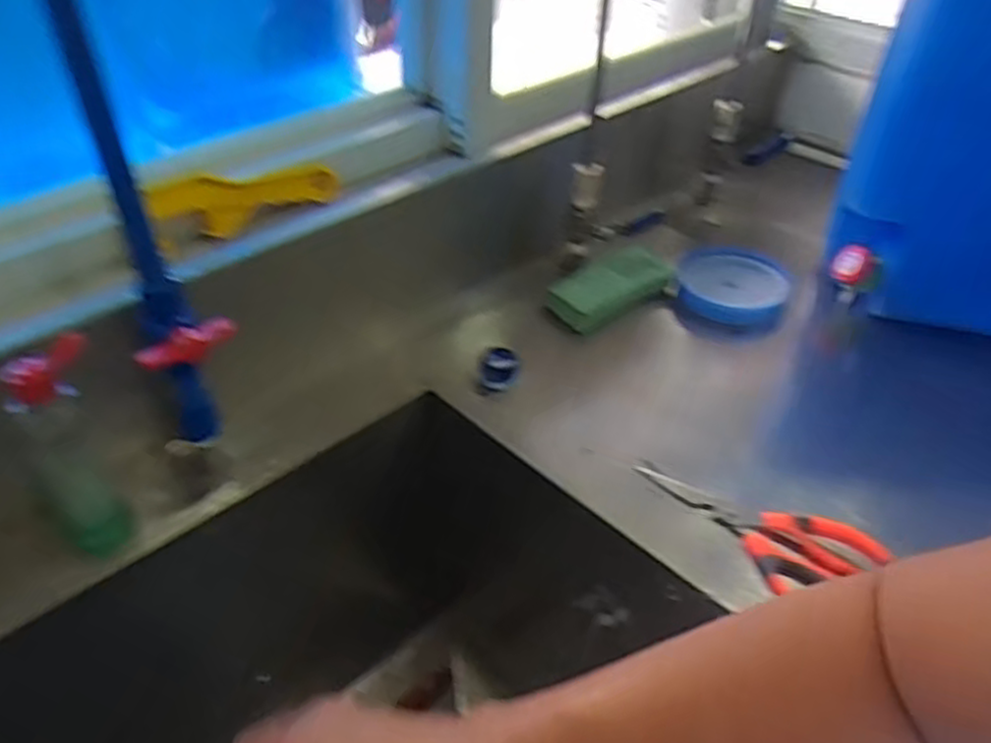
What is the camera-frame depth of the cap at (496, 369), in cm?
72.6
